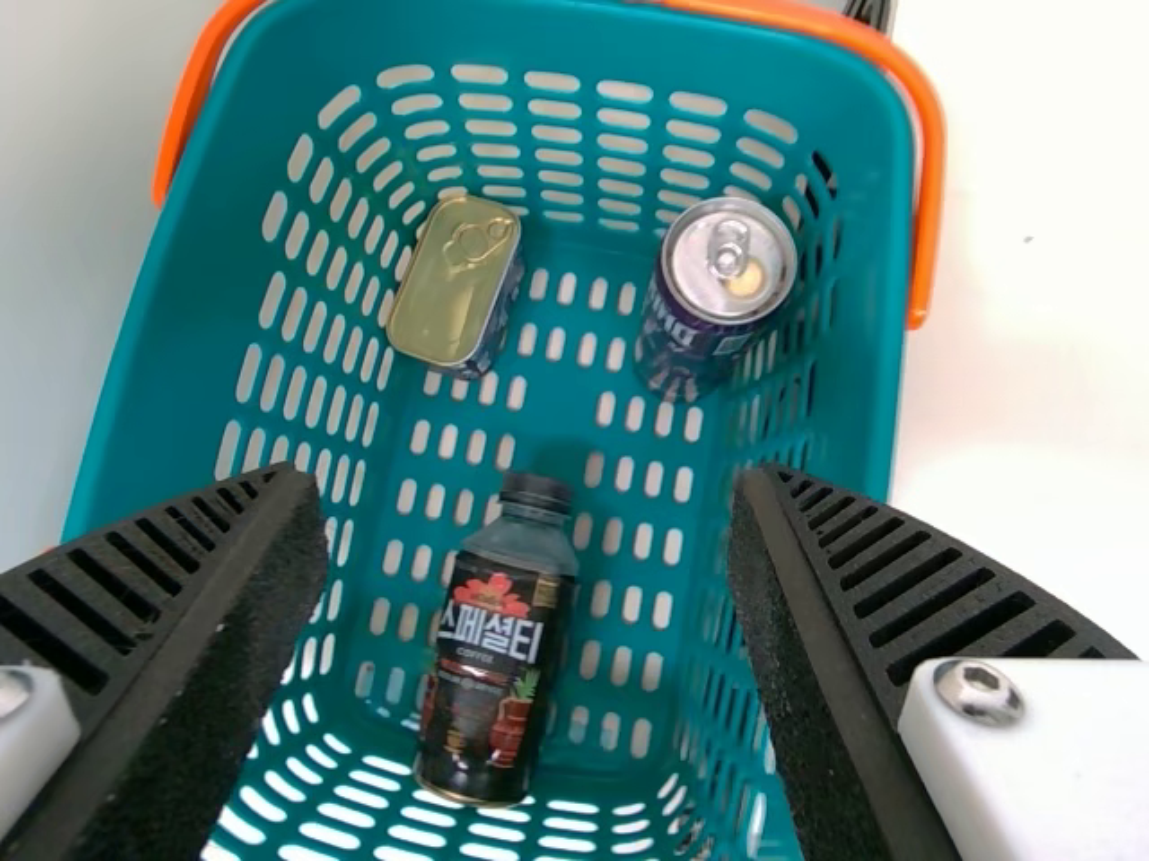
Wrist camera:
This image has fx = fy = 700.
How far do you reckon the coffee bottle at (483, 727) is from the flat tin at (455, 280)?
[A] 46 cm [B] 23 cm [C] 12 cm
B

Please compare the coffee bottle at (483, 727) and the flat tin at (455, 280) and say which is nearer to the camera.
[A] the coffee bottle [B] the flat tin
A

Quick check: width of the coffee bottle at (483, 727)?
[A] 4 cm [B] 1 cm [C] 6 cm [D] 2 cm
C

